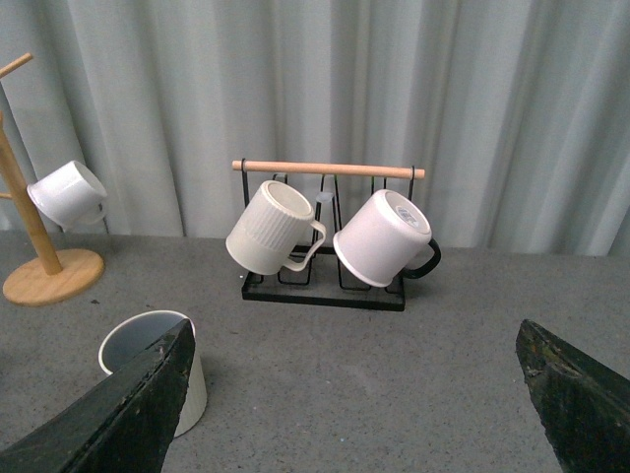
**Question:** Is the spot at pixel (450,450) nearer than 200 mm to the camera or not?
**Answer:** no

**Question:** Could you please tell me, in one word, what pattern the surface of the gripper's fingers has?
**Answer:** Woven

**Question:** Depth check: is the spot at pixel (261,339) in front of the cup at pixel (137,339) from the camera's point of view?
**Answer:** no

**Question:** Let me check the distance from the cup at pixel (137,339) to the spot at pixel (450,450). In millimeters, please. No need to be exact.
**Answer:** 316 mm

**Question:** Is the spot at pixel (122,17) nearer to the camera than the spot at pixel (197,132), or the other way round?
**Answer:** the spot at pixel (122,17)

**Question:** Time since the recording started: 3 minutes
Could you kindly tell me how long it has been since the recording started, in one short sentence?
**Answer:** It has been 3 minutes since the recording started.

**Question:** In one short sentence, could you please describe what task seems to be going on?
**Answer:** Mugs seem to be being placed on or taken from drying racks.

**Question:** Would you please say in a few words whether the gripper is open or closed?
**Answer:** It is open

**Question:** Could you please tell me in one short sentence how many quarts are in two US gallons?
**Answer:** There are 8 quarts in two US gallons.

